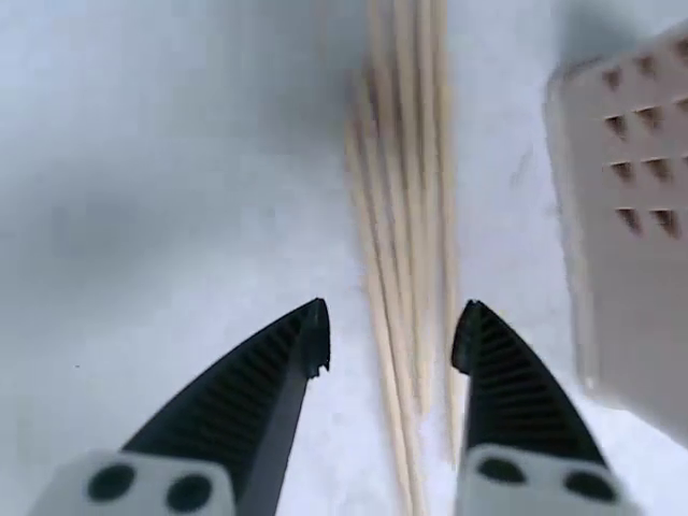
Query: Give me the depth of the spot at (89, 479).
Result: 7.4cm
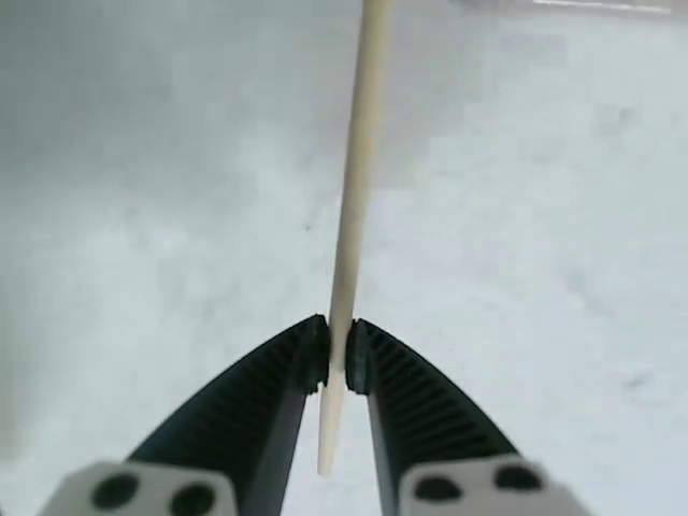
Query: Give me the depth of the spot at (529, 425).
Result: 21.1cm
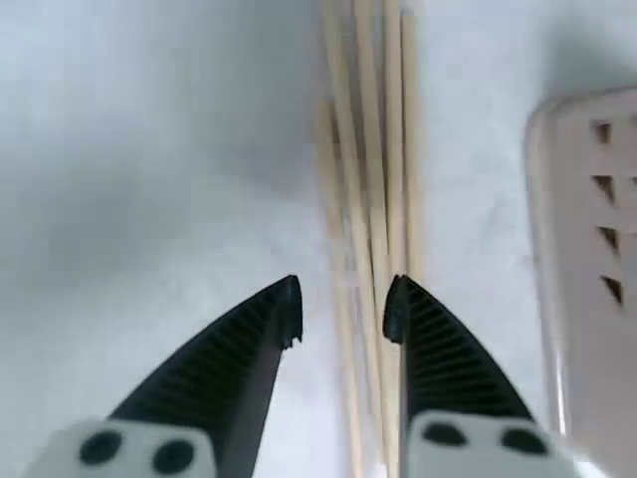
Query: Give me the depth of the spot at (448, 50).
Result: 18.1cm
